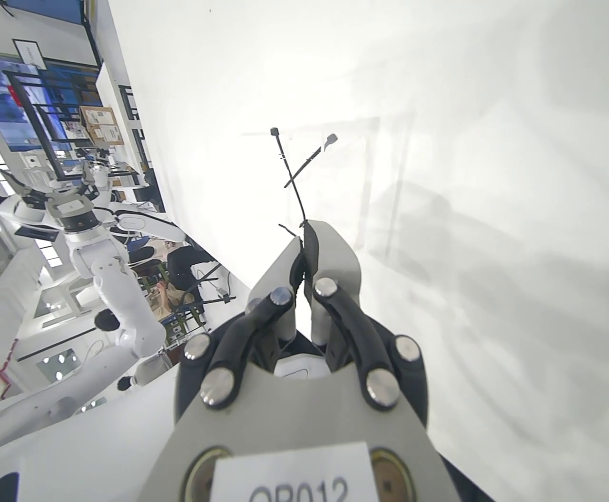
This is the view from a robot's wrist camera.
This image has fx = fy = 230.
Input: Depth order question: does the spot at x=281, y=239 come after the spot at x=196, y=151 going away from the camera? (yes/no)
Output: No
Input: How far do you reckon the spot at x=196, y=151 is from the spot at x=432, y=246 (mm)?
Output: 396
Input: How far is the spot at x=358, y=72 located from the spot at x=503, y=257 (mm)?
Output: 135
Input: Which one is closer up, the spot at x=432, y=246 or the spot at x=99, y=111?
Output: spot at x=432, y=246
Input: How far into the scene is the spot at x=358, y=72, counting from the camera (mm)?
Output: 135
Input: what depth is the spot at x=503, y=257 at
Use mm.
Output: 108
